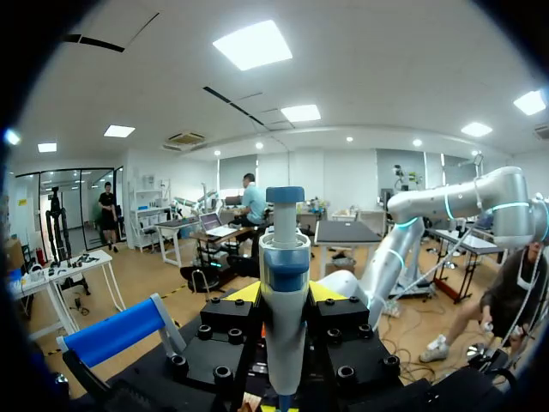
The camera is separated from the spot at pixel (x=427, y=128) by 2.61 meters.
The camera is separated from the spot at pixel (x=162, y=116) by 2.21 meters.
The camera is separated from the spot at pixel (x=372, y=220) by 4.45 meters.
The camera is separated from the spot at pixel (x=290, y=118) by 2.98 meters.
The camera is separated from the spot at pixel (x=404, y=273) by 2.10 meters.
